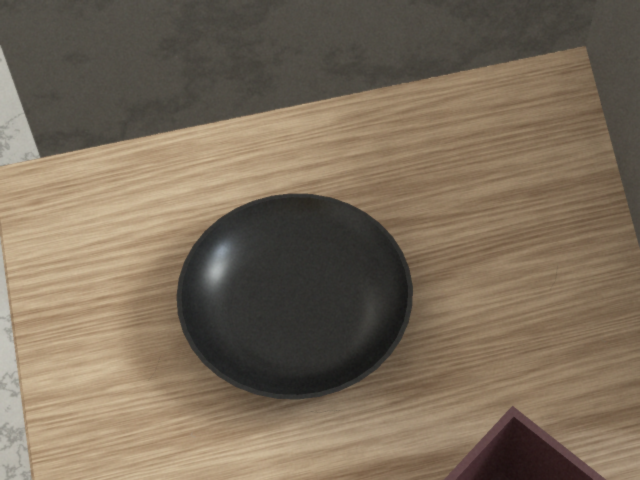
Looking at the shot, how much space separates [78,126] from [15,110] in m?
0.539

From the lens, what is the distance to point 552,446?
2.154 ft

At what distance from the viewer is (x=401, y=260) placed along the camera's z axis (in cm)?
78.0

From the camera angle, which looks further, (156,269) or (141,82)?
(141,82)

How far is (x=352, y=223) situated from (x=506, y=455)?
0.181m

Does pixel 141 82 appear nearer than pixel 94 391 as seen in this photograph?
No

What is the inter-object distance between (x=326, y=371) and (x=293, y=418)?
0.034 metres

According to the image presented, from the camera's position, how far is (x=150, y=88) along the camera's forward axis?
1281 mm

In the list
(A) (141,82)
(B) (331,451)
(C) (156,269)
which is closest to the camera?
(B) (331,451)

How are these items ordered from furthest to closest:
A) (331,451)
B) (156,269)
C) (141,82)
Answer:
(141,82) > (156,269) > (331,451)

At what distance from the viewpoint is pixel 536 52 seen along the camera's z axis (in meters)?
1.384

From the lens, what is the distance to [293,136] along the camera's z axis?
2.832 feet

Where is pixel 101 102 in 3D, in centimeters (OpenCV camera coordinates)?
(-22.0, -13.8, 128.0)

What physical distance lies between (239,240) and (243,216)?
1.5 cm

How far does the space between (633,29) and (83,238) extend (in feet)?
1.218

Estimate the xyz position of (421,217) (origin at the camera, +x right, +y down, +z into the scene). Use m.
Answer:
(0.066, -0.015, 0.827)

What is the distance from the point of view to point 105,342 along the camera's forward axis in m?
0.783

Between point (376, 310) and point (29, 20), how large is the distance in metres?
0.542

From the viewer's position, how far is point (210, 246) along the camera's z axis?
79.5cm

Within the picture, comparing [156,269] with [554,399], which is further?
[156,269]

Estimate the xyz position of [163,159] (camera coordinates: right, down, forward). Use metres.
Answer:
(-0.105, -0.054, 0.855)

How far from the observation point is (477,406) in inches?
29.74

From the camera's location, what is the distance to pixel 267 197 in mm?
806
